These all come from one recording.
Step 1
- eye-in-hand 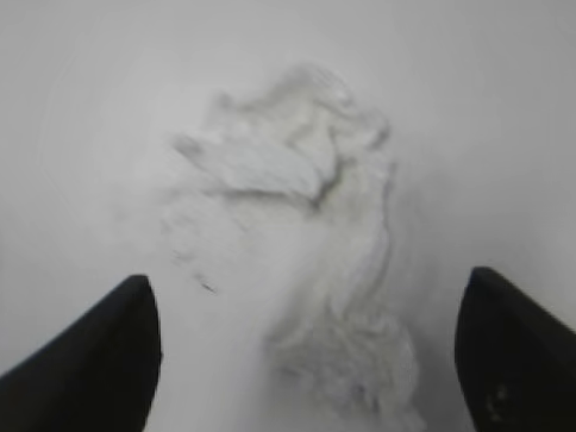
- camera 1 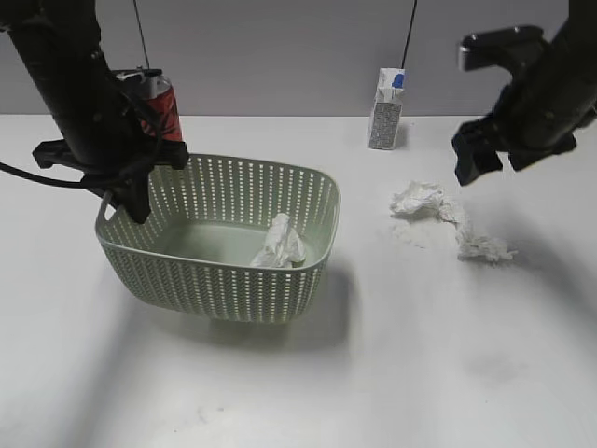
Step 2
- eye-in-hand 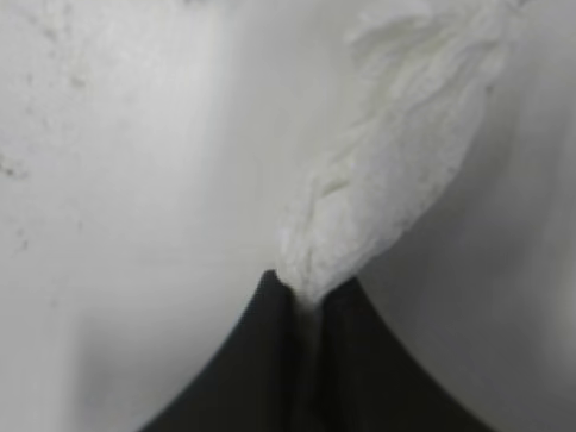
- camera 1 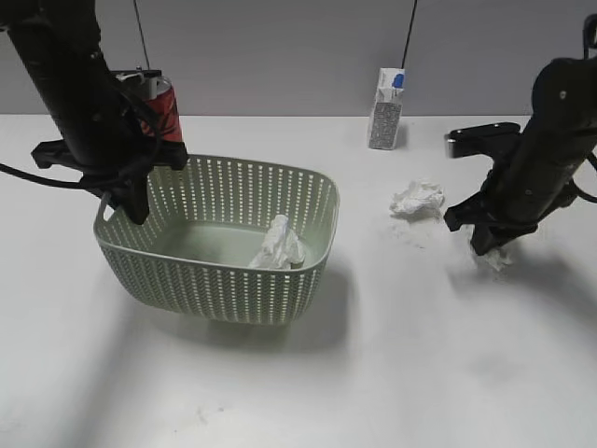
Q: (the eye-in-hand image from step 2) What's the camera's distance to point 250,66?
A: Around 108 mm.
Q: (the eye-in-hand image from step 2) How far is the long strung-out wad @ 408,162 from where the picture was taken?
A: Around 100 mm.
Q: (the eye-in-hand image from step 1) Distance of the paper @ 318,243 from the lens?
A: Around 239 mm.
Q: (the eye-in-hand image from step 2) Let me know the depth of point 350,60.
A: Around 107 mm.
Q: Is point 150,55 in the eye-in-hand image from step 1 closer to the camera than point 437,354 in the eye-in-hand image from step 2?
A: No.
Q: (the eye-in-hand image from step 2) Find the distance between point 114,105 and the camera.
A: Around 111 mm.
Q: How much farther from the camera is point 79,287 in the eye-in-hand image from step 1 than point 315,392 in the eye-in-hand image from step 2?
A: 132 mm.
